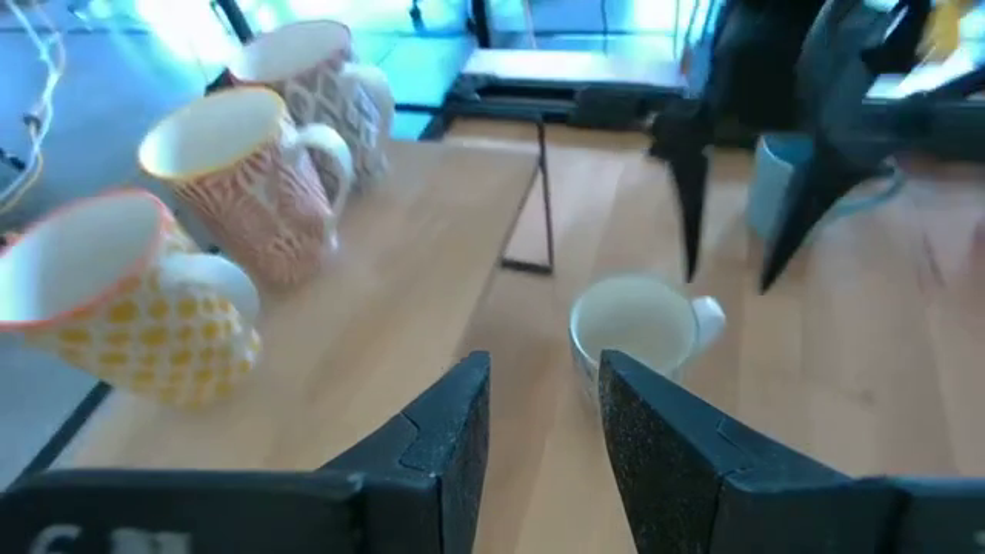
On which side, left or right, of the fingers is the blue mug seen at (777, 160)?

Going by the photo, right.

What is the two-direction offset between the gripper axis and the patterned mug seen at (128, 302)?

Shift 17.2 centimeters to the left and 2.7 centimeters down.

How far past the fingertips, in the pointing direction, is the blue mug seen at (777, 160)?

34.2 centimeters ahead.

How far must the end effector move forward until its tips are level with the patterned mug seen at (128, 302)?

About 10.4 centimeters.

